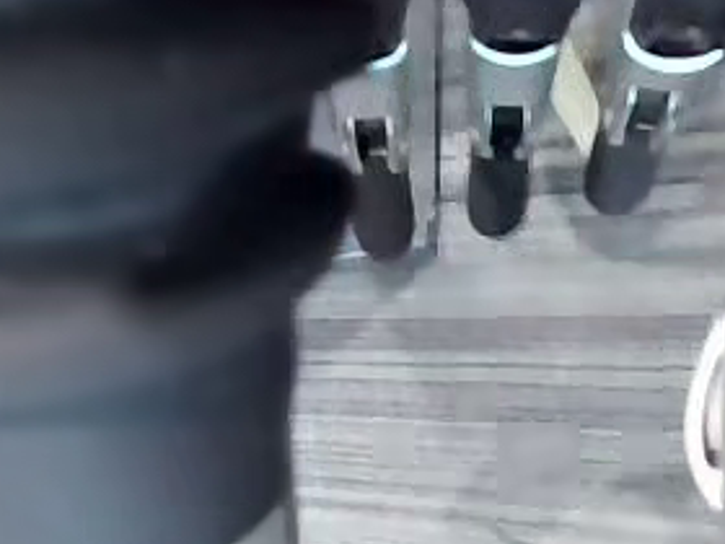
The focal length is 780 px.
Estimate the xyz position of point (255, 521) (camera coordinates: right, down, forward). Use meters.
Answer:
(-0.009, 0.020, 0.064)

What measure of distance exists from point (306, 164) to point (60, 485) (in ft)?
0.091

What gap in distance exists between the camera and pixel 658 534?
1.783 feet

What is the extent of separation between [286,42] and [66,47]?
0.042 feet

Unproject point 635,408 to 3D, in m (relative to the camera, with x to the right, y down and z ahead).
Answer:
(0.206, 0.103, 0.566)

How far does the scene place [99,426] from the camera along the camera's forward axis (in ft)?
0.176

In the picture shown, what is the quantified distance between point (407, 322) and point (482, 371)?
0.277 ft

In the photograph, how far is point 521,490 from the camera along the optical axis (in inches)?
23.88

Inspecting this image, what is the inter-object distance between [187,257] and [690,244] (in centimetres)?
57.0

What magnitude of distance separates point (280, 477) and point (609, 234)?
22.26 inches

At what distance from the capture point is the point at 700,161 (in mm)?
565

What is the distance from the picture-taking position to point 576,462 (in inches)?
23.03

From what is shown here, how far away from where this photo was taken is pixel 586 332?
596 millimetres

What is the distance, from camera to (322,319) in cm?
73.4

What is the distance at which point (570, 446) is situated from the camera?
0.589m

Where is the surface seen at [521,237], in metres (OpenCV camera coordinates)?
(0.131, -0.028, 0.635)

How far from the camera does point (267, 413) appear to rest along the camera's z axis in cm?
6.3

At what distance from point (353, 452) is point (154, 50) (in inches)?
26.54
